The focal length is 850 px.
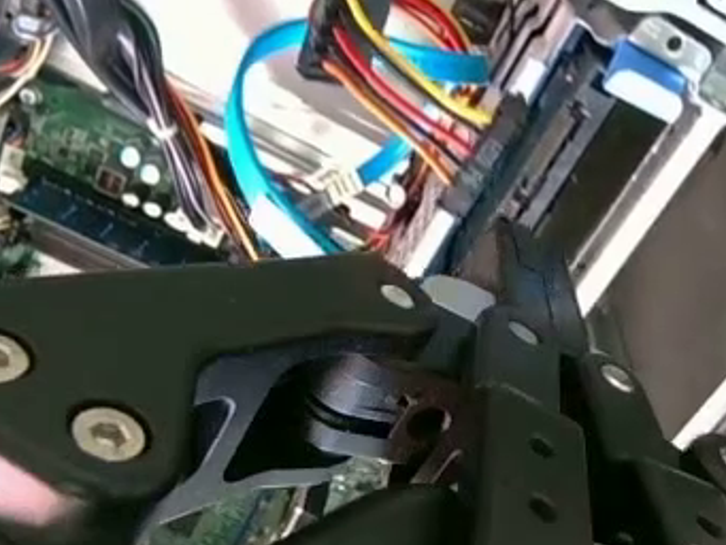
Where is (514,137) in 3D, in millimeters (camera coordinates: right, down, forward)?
(35, -31, 192)

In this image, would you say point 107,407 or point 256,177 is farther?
point 256,177

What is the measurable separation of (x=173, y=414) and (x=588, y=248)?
141 mm

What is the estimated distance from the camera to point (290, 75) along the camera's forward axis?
34.5 cm

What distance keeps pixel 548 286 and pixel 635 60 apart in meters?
0.057

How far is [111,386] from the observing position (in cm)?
7.8

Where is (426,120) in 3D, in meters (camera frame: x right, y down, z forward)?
(0.014, -0.033, 0.186)

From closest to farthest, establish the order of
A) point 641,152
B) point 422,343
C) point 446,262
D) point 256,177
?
point 422,343 < point 256,177 < point 641,152 < point 446,262

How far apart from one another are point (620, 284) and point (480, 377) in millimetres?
262

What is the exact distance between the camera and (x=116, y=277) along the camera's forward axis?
0.092 metres

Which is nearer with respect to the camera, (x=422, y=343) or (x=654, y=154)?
(x=422, y=343)

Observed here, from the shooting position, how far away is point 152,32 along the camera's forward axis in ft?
0.915

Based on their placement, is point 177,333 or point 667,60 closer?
point 177,333

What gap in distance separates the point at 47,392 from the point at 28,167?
303 mm

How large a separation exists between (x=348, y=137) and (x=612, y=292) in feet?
0.424

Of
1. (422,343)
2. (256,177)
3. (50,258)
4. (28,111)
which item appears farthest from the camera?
(50,258)

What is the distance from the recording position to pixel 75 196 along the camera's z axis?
353 mm

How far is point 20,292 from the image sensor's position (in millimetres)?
84

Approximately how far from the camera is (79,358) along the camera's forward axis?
79 millimetres

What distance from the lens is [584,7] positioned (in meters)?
0.186

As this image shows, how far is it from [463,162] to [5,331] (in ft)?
0.431

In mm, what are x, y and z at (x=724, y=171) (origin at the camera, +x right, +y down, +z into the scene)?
(132, -37, 297)

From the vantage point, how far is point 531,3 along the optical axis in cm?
25.0
